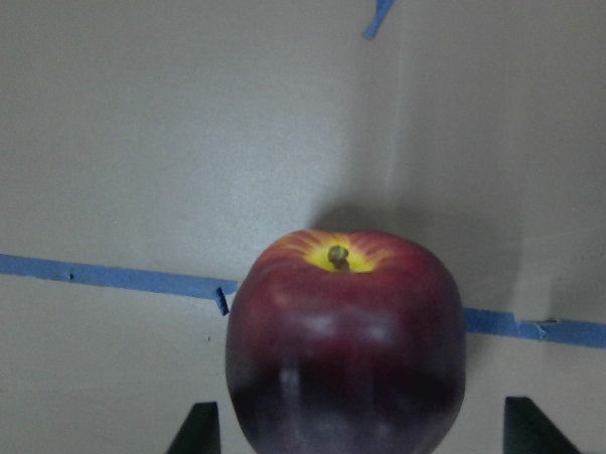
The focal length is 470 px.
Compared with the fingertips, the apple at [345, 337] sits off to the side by 6 mm left.
